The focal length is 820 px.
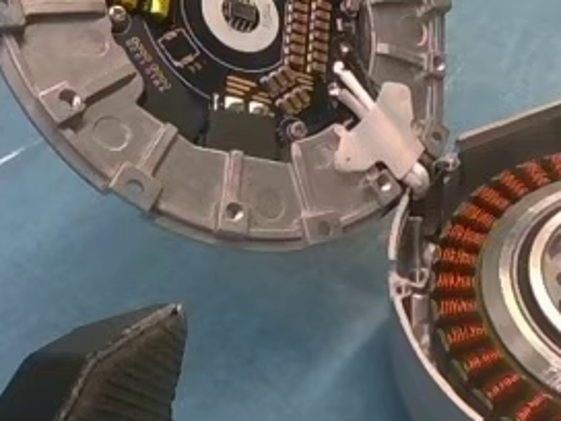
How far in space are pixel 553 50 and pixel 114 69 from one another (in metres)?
0.156

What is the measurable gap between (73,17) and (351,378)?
8.8cm

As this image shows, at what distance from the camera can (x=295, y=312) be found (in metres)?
0.183

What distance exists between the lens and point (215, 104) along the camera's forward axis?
0.152 meters

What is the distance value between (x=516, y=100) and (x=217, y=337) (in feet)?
0.368

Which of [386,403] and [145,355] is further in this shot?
[386,403]

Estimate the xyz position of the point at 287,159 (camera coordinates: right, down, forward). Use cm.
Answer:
(0.2, -0.9, 15.6)

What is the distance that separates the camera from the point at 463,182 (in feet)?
0.558

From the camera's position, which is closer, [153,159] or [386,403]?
[153,159]

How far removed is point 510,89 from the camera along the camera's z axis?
234 millimetres

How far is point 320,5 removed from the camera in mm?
167

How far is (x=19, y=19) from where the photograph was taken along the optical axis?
13.3cm

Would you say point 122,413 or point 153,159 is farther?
point 153,159

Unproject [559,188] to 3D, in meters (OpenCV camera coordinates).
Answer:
(0.057, -0.004, 0.162)

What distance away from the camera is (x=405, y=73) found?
0.169m

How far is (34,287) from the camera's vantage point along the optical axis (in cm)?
19.7

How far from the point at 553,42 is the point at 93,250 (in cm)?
15.2

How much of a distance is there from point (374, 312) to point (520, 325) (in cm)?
4.5

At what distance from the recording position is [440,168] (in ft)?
0.535

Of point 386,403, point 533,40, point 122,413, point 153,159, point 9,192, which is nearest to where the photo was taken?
point 122,413

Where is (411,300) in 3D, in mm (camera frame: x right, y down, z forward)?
(24, 17, 147)

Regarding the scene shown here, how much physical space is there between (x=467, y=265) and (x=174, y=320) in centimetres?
7.4

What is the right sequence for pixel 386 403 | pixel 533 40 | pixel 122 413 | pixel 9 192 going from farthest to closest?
1. pixel 533 40
2. pixel 9 192
3. pixel 386 403
4. pixel 122 413
